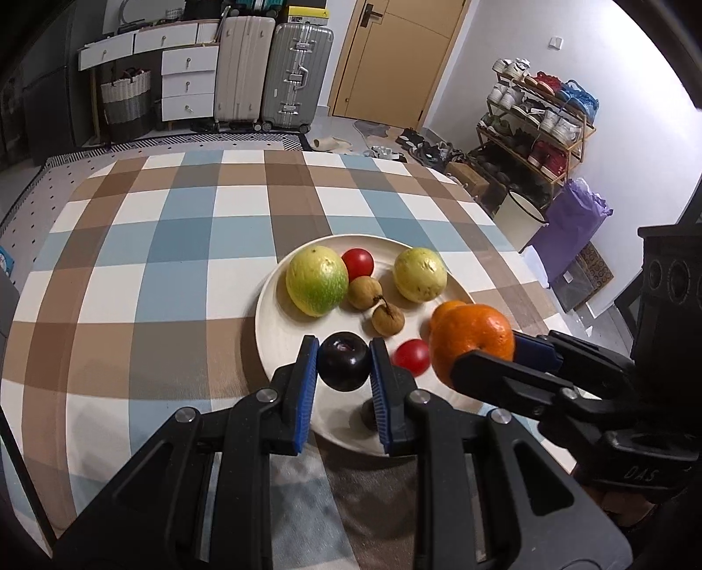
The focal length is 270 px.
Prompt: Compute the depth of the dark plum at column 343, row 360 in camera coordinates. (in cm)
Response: 10.9cm

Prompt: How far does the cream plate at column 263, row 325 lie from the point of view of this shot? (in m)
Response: 0.178m

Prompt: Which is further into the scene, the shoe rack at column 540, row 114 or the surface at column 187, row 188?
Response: The shoe rack at column 540, row 114

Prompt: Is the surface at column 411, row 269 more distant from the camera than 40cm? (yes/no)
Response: No

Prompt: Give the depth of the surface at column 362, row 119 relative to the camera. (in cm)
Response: 207.9cm

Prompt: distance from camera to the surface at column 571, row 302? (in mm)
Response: 1055mm

